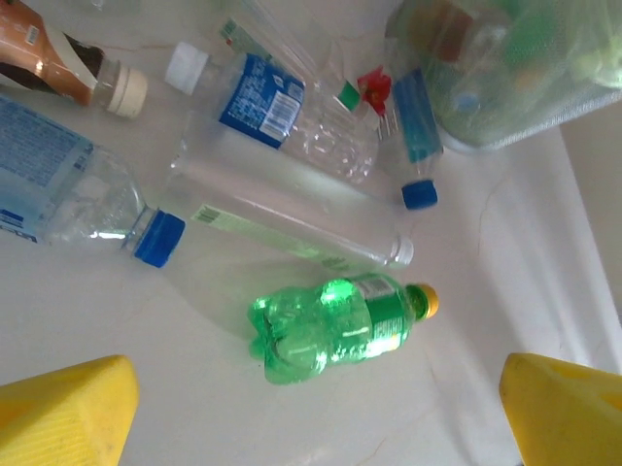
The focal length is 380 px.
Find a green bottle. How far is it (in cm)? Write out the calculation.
Position in the image: (335, 325)
Edges: (329, 281), (357, 362)
Size in pixels = √((357 - 329)² + (362 - 281)²) = 86 px
Real size ≈ 5.8 cm
Distance = focal length × real size / size in pixels = 380 × 5.8 / 86 = 25.6 cm
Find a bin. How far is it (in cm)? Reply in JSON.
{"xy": [505, 69], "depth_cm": 34.3}
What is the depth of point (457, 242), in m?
0.422
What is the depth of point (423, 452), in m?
0.330
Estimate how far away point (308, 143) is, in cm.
27.6
